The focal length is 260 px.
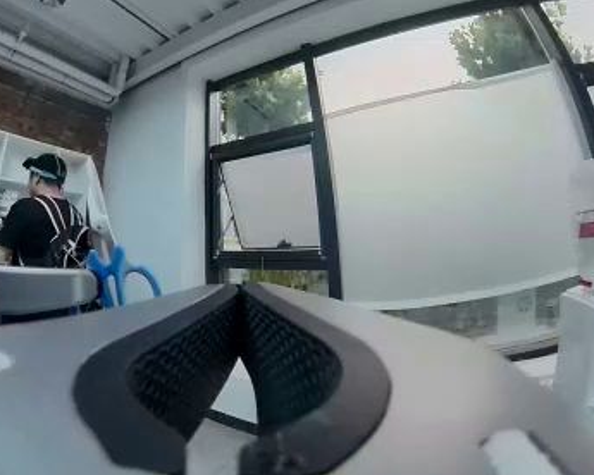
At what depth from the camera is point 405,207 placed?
1.499 metres

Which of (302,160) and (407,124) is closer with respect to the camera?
(407,124)

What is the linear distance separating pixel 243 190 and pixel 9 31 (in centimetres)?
243.2

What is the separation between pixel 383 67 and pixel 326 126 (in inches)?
21.84

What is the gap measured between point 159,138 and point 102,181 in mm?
870

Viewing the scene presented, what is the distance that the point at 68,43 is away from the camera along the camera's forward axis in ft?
3.984

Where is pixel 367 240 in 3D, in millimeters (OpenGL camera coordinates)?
(415, -23, -1589)

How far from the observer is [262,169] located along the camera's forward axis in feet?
5.979

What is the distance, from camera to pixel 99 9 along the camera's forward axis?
3.298ft

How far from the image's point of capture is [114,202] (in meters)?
1.915

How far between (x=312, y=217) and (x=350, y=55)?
3.780 ft

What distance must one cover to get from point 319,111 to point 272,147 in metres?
0.400

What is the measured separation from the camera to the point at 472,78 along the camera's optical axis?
1275 mm

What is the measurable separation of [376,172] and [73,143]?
2467mm

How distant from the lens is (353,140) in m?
1.561

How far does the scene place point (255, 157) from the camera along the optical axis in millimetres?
1814

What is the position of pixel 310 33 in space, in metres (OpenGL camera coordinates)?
(0.154, 1.333, -1.403)

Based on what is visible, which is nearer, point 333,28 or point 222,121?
point 333,28

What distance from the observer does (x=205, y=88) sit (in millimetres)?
1802

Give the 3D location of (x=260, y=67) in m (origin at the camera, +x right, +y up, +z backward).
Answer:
(-0.239, 1.288, -1.695)

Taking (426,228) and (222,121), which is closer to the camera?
(426,228)
